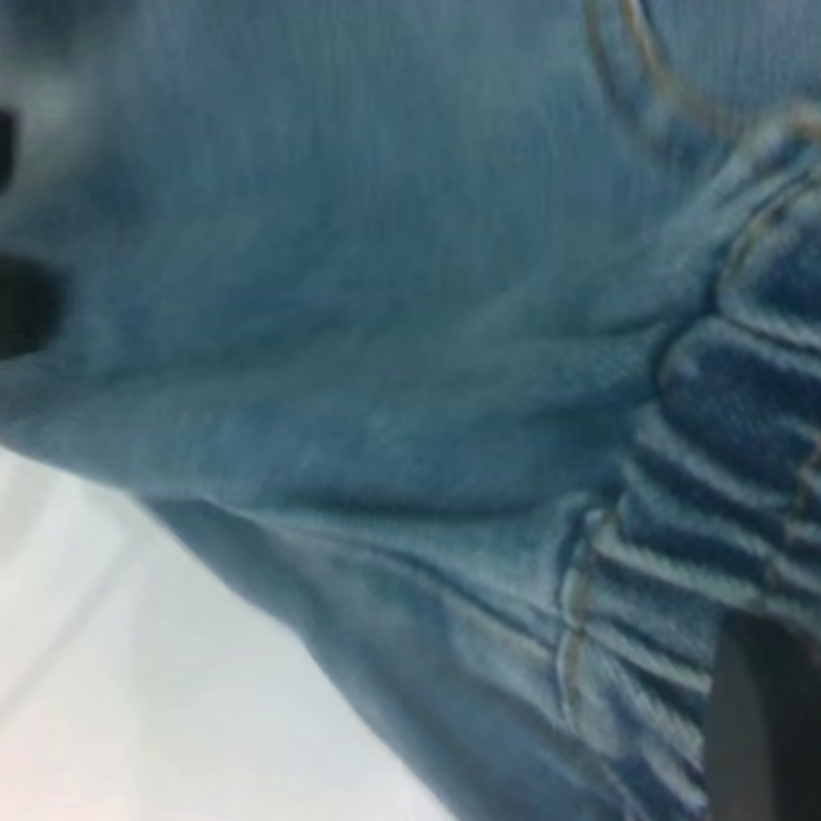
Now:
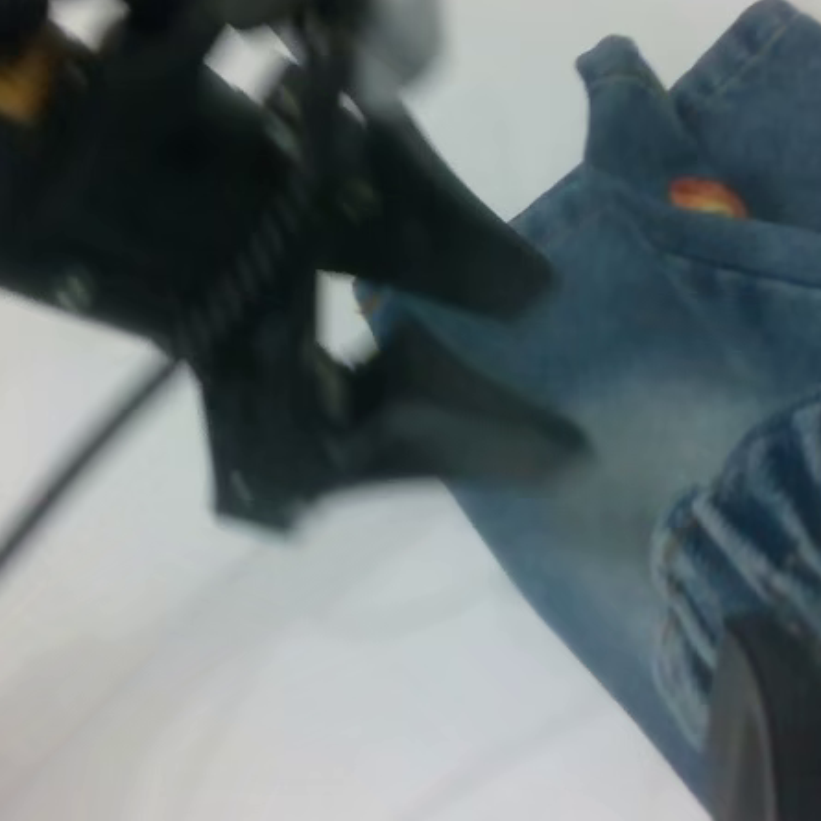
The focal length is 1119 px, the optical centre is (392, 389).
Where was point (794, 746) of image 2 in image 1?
on the gripper
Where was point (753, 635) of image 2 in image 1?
on the gripper
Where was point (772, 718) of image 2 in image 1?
on the gripper
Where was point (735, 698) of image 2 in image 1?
on the gripper
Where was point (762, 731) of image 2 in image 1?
on the gripper
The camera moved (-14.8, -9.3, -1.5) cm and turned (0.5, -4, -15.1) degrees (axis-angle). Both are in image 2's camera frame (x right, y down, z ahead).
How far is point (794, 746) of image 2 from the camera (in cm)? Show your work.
Match in image 1: it moves with the camera, so can't triangulate
Estimated depth ≈ 9.5 cm
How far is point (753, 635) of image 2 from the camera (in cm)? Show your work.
Match in image 1: it moves with the camera, so can't triangulate
Estimated depth ≈ 11.8 cm
